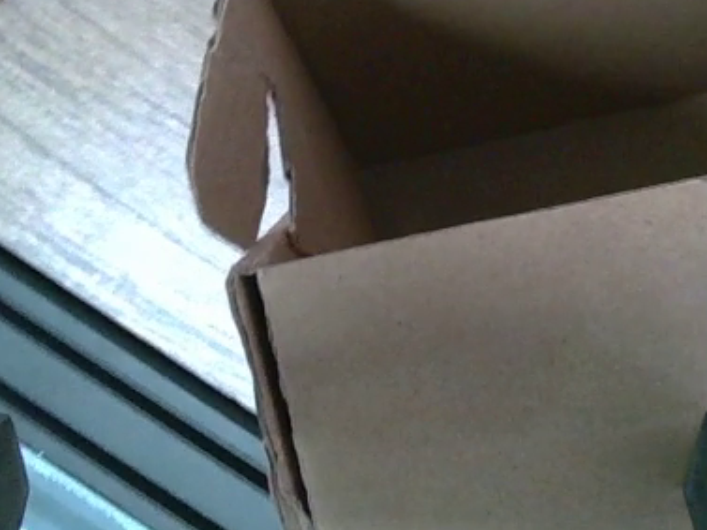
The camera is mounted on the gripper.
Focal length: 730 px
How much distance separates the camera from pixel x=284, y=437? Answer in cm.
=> 10
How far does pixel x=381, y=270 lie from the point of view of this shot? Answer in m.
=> 0.10
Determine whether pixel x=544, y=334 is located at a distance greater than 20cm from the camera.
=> Nope.
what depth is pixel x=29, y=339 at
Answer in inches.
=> 12
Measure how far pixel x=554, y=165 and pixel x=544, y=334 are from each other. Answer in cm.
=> 18
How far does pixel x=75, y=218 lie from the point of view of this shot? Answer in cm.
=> 29
